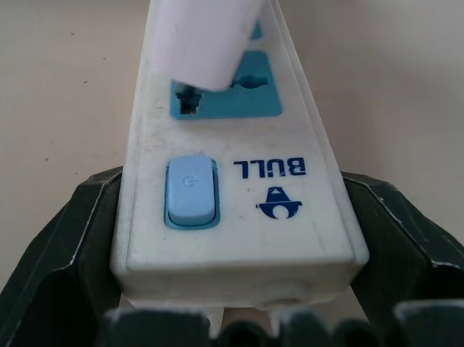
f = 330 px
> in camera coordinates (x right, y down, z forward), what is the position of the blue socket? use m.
(0.008, -0.015, 0.097)
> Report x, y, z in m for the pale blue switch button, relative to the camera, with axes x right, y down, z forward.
(-0.003, 0.010, 0.075)
